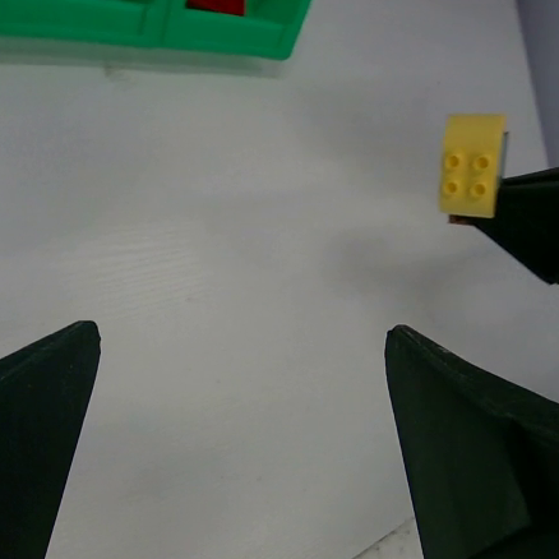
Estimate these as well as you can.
### Teleop here, how wide is the yellow brick at pixel (472, 141) so I can set the jaws, in cm? Tell me briefly.
Just about 3.3 centimeters.

### Tell me the actual length of the yellow brick at pixel (472, 141). Give it in cm. Tell me briefly.
Best guess, 6.0 centimeters.

